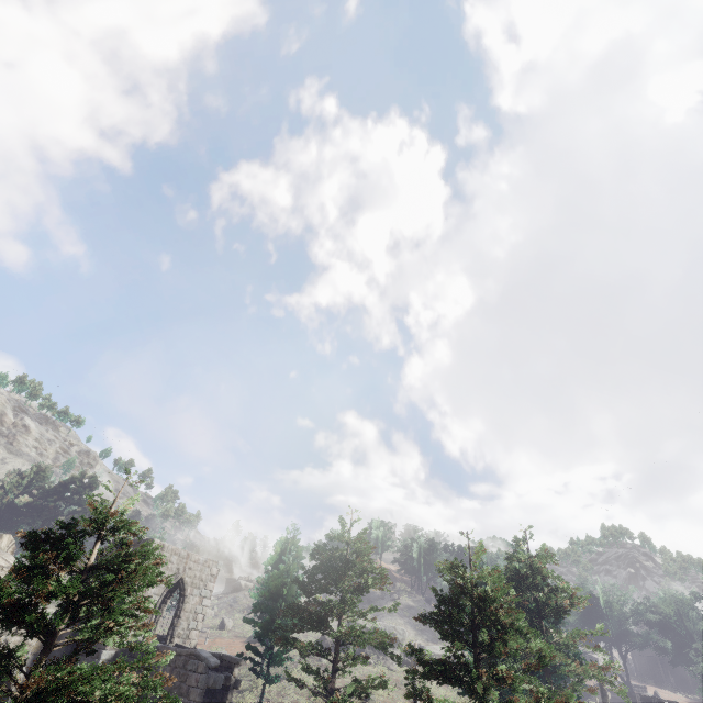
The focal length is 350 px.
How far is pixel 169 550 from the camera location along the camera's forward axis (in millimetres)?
21438

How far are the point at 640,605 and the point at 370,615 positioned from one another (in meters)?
40.7

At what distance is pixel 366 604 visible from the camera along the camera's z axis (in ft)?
231

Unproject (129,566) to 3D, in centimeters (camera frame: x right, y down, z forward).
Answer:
(-612, 591, 967)

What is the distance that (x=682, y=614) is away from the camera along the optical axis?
161 feet

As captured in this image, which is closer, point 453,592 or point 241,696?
point 453,592

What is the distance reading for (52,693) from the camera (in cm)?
705

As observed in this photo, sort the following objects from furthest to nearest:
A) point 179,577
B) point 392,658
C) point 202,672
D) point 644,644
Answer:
1. point 644,644
2. point 179,577
3. point 392,658
4. point 202,672

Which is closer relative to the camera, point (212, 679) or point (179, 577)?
point (212, 679)

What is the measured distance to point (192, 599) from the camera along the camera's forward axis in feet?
72.6

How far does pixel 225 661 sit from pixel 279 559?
1803 centimetres

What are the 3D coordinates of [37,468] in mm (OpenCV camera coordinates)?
(-42016, 15673, 47094)

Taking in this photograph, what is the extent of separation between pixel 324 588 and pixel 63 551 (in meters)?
14.5

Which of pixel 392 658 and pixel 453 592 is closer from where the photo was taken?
pixel 453 592

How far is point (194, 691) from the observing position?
607 inches

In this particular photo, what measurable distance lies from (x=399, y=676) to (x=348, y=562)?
2712 cm

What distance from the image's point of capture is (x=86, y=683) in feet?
25.3

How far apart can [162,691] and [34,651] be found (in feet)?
47.4

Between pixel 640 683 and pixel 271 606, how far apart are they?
233 feet

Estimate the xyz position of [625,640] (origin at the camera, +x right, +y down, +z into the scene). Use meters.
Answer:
(37.38, 39.47, 47.94)

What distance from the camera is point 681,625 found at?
49469 mm

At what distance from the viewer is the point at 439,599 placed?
12.6 metres

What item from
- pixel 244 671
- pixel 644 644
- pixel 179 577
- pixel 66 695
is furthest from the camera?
pixel 644 644
